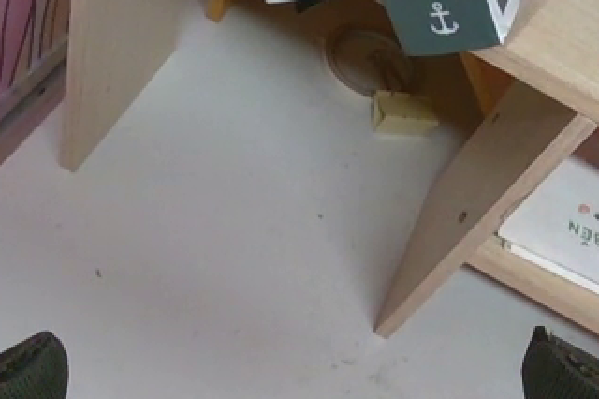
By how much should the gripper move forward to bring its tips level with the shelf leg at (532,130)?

21.8 centimetres

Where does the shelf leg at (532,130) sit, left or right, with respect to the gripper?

Right

